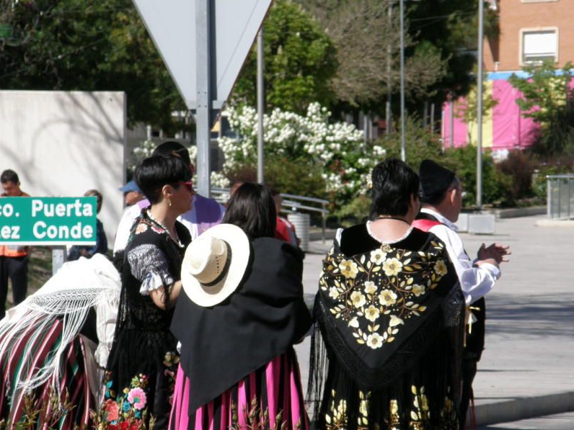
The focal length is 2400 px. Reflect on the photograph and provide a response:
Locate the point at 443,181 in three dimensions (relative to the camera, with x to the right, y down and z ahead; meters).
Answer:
(0.76, -0.16, 11.69)

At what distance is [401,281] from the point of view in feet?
29.9

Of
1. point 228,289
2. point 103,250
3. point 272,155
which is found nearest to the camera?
point 228,289

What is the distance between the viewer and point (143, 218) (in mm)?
10310

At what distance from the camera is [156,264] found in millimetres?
9969

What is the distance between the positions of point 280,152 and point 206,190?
5502cm

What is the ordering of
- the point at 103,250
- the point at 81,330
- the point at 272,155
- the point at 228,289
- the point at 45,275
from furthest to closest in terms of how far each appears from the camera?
1. the point at 272,155
2. the point at 45,275
3. the point at 103,250
4. the point at 81,330
5. the point at 228,289

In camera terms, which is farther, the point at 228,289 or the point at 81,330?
the point at 81,330

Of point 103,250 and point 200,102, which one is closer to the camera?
point 200,102

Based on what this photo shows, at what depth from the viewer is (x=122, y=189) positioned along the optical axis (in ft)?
54.3

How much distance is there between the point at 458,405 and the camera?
994cm

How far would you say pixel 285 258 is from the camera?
918 cm

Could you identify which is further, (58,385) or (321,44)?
(321,44)

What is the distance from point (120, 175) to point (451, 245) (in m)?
25.0

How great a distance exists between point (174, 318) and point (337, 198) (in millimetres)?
54206

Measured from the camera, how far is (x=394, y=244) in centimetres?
931

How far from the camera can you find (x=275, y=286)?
9.12 m

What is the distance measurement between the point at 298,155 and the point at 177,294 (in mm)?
56063

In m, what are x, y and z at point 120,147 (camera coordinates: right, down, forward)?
(-2.46, -1.00, 35.28)

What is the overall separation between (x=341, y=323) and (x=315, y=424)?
1.93 feet

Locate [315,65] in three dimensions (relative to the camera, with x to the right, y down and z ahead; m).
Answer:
(0.84, -4.40, 70.34)

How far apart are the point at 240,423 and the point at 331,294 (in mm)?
643

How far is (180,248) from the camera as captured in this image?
10294 millimetres
